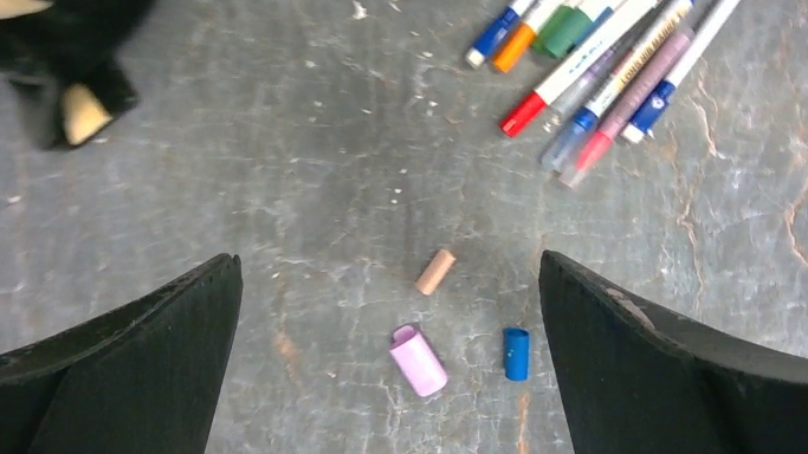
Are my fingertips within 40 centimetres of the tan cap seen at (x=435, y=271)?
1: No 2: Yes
2
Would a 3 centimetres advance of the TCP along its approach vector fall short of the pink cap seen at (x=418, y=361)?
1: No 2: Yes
2
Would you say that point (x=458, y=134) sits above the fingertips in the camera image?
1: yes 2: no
1
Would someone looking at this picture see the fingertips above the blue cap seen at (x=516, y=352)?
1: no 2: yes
2
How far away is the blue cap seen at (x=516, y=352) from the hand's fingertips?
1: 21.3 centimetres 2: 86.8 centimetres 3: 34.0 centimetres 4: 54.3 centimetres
1
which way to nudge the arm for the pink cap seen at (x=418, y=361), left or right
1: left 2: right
2
